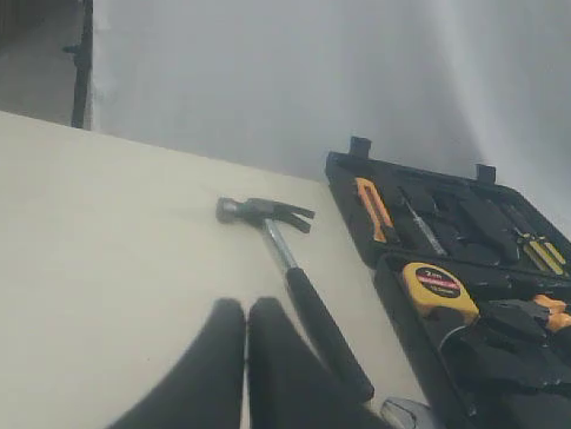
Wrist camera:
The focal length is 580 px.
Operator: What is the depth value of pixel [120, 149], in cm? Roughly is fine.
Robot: 58 cm.
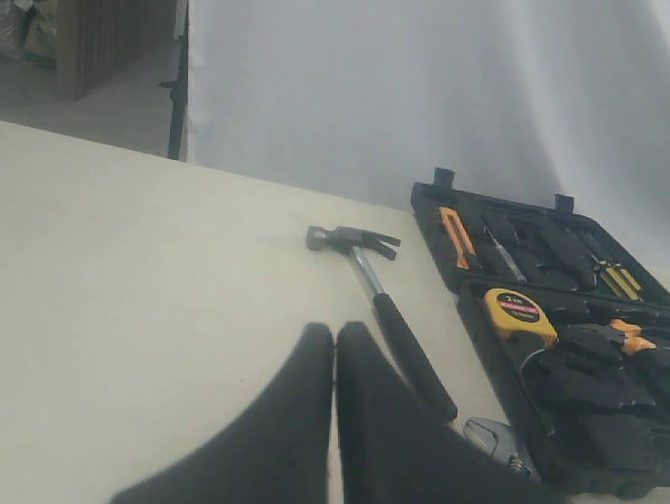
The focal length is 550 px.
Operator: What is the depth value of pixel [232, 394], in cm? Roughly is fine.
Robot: 35 cm.
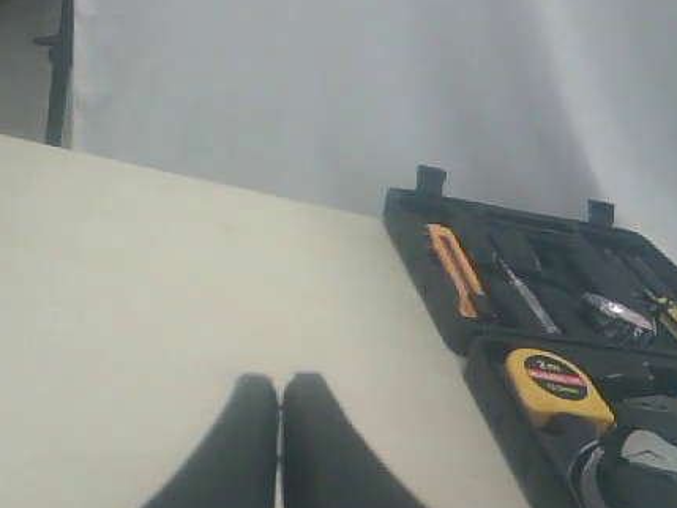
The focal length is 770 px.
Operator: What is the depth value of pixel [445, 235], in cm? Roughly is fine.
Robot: 58 cm.
